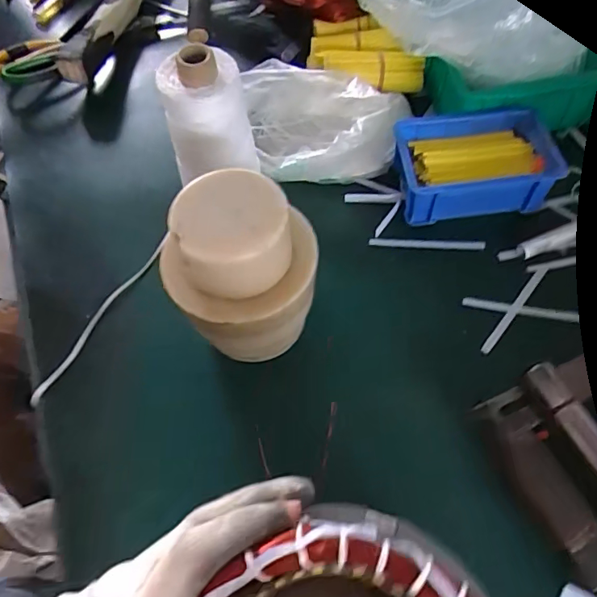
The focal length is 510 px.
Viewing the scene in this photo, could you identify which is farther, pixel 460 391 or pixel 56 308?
pixel 56 308

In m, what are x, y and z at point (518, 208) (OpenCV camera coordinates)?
(0.211, -0.086, 0.489)

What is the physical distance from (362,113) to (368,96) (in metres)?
0.02

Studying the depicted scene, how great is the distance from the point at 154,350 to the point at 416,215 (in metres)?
0.28

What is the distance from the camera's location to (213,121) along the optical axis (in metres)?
0.40

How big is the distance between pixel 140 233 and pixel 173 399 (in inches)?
6.92

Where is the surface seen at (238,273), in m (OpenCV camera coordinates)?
(-0.039, -0.016, 0.333)

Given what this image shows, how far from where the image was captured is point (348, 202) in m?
0.52

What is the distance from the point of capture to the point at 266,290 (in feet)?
1.16

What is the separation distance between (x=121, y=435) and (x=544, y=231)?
436 millimetres

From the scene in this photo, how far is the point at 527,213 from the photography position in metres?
0.49

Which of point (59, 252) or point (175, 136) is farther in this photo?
point (59, 252)

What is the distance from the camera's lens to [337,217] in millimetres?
516

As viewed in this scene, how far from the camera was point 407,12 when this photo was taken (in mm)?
410

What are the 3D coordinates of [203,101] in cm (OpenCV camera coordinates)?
(-7.2, -15.0, 38.7)

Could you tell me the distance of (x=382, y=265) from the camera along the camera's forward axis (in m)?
0.49

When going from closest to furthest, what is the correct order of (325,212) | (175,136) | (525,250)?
(175,136) < (525,250) < (325,212)

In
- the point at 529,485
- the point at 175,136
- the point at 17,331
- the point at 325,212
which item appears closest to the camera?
the point at 529,485

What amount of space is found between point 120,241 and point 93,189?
95 millimetres

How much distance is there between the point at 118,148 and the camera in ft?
1.94

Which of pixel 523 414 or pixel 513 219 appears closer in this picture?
pixel 523 414

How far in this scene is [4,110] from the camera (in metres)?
0.62

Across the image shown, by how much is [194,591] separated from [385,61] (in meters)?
0.52
